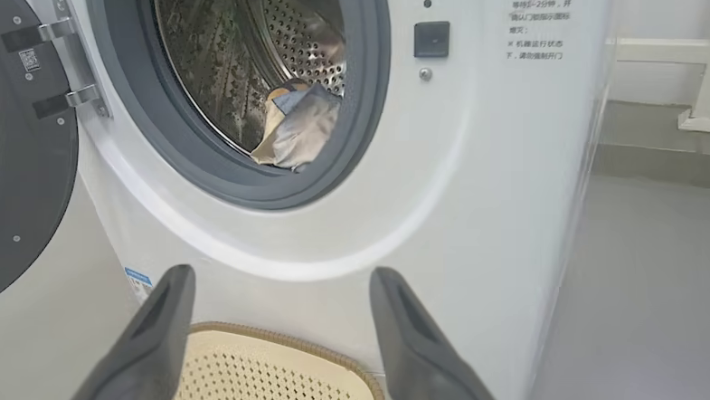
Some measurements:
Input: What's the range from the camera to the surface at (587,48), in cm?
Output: 27.1 centimeters
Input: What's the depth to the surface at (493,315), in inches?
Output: 15.1 inches
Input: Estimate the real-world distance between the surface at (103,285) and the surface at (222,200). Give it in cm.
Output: 55.6 centimeters
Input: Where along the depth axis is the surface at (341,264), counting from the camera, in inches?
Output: 17.6 inches
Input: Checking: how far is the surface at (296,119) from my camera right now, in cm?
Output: 51.0 centimeters
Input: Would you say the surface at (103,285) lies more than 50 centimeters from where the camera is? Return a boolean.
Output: true
